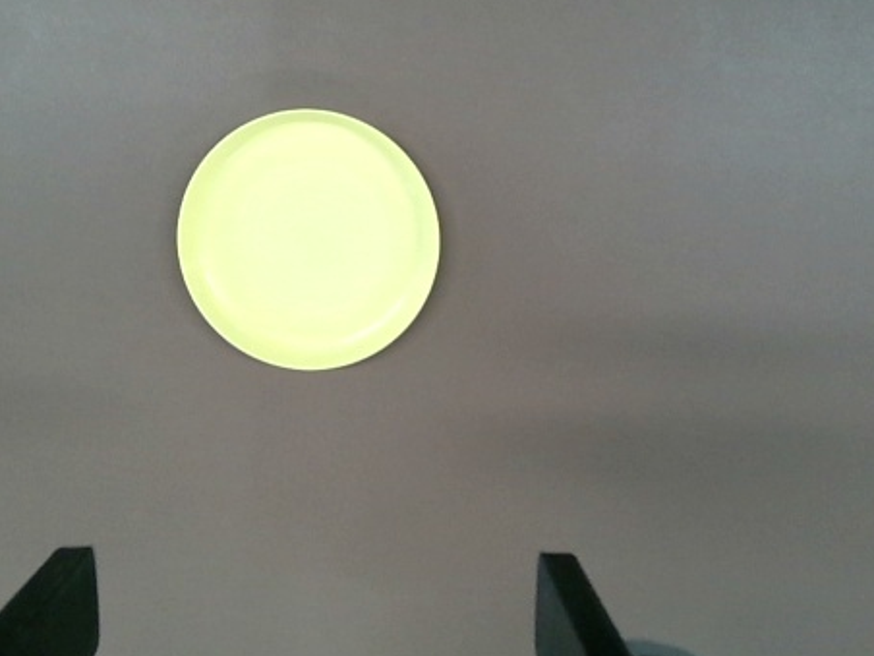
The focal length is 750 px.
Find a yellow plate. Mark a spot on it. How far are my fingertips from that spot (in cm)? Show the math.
Where the fingertips would meet: pixel (324, 571), depth ≈ 16.4 cm
Yellow plate: pixel (306, 229), depth ≈ 53.5 cm
Ahead = object depth - fingertip depth = 53.5 - 16.4 = 37.1 cm
Right of the fingertips ≈ -3.7 cm
Down from the fingertips ≈ -10.9 cm
Total distance = sqrt(ahead^2 + right^2 + down^2) = sqrt(37.1^2 + (-3.7)^2 + (-10.9)^2) = 38.8 cm
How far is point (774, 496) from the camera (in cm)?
55.8
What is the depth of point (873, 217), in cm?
52.9
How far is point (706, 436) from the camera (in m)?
0.553
